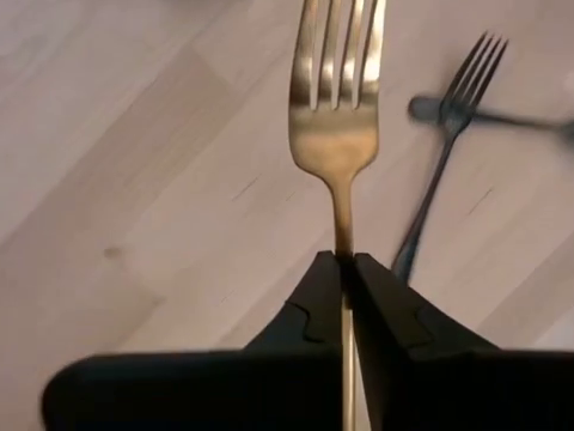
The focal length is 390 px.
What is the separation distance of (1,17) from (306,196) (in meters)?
0.198

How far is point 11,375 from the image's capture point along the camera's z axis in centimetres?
25.4

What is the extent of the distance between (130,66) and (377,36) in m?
0.176

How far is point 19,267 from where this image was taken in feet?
0.795

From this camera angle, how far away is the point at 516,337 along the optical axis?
293 mm

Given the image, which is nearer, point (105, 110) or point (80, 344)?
point (105, 110)

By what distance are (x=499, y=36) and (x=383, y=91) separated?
88 millimetres

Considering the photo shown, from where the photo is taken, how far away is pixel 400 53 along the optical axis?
244mm

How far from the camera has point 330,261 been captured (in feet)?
0.325

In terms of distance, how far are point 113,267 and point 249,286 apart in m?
0.087

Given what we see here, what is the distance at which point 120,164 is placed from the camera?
23.8cm

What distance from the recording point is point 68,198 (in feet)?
0.781

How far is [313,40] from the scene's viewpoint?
0.100 metres

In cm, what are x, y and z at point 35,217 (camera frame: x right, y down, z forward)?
(-15.1, 0.1, 23.8)

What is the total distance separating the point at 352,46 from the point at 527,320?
286 mm

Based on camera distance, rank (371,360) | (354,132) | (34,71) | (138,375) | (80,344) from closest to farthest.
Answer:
(138,375)
(371,360)
(354,132)
(34,71)
(80,344)

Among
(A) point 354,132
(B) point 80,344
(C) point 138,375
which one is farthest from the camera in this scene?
(B) point 80,344

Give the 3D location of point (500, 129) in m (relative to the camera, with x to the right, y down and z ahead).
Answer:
(0.148, -0.059, 0.260)

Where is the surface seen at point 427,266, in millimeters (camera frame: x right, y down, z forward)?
(101, 36, 273)

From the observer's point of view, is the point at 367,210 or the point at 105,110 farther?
the point at 367,210

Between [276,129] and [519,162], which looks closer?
[276,129]

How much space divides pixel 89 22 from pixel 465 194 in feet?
0.851

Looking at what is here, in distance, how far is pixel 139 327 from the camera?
0.845 ft
